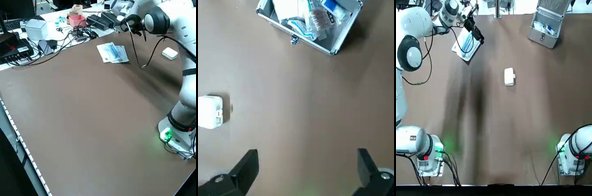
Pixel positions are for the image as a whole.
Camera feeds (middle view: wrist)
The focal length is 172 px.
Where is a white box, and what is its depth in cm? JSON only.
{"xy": [209, 111], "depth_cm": 58.0}
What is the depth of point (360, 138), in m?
0.64
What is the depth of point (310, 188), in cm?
67.5
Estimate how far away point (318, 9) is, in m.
0.53
